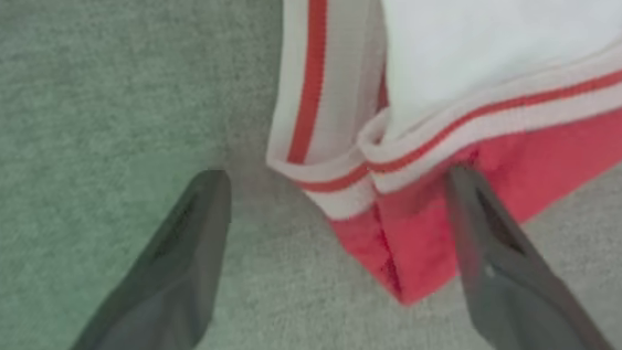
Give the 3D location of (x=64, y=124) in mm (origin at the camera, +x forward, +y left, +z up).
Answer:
(113, 50, 11)

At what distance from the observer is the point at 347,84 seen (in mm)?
112

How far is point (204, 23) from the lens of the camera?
0.108 meters

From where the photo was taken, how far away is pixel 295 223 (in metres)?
0.132

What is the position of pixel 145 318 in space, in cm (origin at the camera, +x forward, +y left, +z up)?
(7.5, 2.1, -1.8)

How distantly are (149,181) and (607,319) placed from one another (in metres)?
0.139

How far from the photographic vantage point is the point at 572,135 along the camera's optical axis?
0.121 m

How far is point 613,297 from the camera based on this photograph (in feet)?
0.533

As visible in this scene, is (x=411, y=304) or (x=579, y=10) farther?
(x=411, y=304)

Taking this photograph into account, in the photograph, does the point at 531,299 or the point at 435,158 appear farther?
the point at 435,158

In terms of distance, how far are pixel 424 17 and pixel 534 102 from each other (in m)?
0.034

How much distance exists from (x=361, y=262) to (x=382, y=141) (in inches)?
1.29

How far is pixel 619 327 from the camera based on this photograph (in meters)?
0.169

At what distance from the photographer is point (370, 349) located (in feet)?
0.502

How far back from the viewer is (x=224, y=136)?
0.393 ft

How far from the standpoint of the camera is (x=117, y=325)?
7.3 cm

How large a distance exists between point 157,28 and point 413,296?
0.287 ft

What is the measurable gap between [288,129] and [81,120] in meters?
0.042

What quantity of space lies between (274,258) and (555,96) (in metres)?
0.075

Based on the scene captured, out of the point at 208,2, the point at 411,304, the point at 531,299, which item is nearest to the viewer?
the point at 531,299

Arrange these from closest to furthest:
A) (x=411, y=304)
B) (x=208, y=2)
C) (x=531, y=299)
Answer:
(x=531, y=299) → (x=208, y=2) → (x=411, y=304)

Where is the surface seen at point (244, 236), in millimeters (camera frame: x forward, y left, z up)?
(131, 15, -14)
